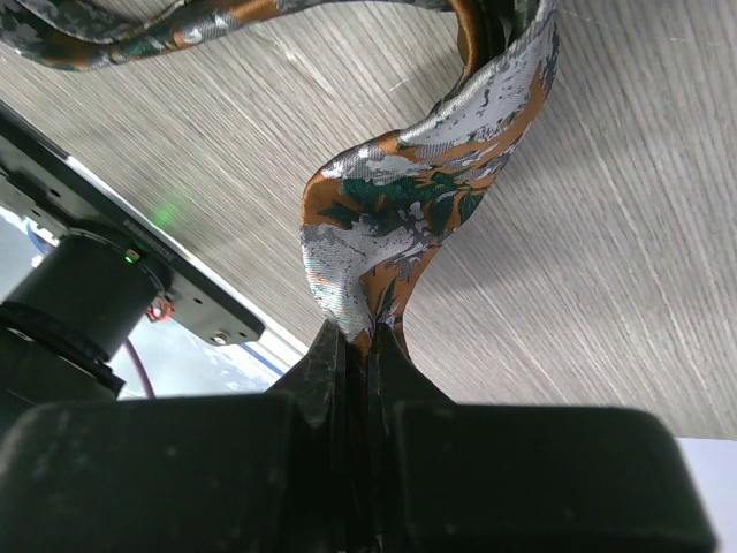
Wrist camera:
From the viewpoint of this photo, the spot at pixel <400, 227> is 10.6 centimetres away.
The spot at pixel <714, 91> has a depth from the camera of 11.4 centimetres.
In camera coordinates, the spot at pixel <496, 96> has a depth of 9.4 centimetres.
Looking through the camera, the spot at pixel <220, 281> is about 29.1 centimetres away.
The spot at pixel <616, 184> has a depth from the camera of 14.4 centimetres.
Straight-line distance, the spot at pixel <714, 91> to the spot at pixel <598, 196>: 4.3 centimetres.
